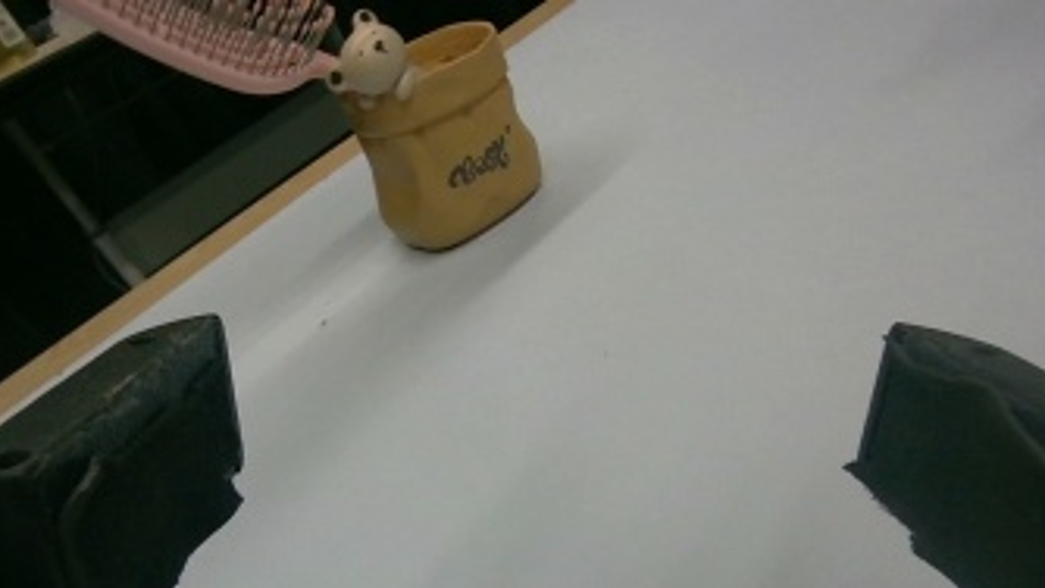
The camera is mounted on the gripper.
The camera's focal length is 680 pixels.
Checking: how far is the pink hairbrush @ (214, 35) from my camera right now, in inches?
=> 9.7 in.
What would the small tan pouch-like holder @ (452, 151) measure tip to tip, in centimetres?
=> 10.3 cm.
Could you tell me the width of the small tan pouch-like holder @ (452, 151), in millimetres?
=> 73 mm.
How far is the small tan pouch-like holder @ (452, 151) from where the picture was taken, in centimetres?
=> 30.0 cm.
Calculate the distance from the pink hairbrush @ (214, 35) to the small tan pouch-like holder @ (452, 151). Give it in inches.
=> 4.0 in.
